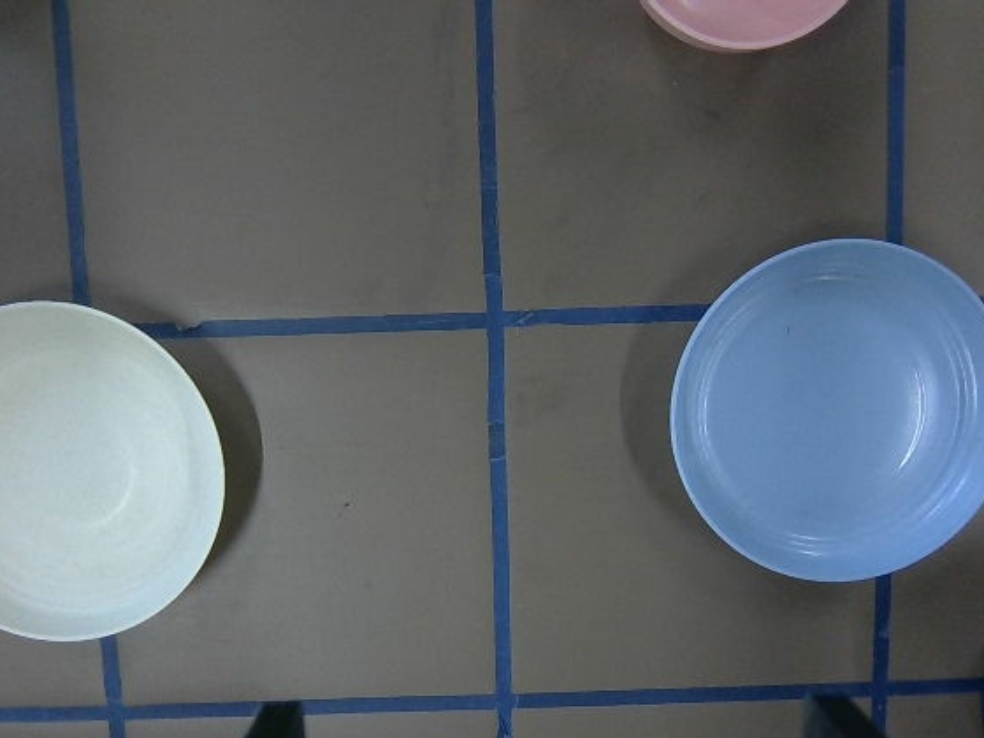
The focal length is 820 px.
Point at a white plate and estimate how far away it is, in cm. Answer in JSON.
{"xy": [65, 468], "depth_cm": 49.7}
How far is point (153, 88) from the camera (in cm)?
47.7
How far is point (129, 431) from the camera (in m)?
0.49
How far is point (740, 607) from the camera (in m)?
0.51
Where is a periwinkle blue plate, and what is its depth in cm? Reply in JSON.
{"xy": [840, 410], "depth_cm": 49.4}
